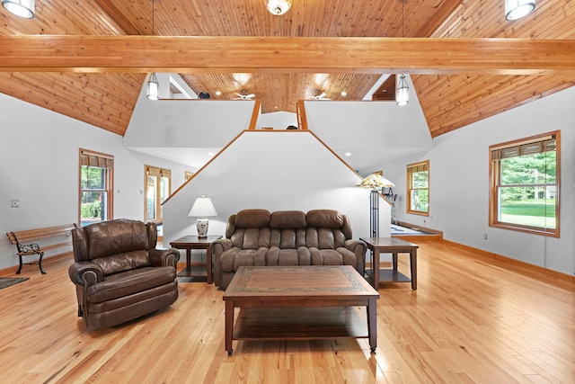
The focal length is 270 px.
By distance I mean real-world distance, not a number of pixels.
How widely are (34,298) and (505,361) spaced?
470 centimetres

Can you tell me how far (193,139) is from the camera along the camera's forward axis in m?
6.40

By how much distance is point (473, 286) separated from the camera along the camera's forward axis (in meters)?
3.58

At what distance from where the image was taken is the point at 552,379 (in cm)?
185

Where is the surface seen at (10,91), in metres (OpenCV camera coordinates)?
(-4.10, -1.49, 4.05)

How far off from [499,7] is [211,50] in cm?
367

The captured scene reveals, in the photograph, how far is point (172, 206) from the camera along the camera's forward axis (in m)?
4.64

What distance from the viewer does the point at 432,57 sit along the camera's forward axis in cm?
256

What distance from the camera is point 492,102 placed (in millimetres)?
4785

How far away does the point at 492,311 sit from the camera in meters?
2.83

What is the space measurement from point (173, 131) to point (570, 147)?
709 centimetres

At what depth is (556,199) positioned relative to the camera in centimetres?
397

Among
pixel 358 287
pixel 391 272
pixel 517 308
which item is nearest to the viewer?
pixel 358 287

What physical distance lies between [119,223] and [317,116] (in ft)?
15.6

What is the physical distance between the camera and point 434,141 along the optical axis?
267 inches

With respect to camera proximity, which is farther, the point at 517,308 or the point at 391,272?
the point at 391,272

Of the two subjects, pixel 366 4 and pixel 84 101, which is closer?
pixel 366 4

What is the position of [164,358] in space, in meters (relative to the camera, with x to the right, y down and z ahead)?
(-0.93, 1.26, 2.07)

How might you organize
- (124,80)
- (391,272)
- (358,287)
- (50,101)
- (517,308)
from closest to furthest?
1. (358,287)
2. (517,308)
3. (391,272)
4. (50,101)
5. (124,80)

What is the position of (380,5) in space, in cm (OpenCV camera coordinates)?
(143, -287, 421)

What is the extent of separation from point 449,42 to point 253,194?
331 centimetres

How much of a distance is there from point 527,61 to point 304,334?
3128mm

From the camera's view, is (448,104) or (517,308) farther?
(448,104)
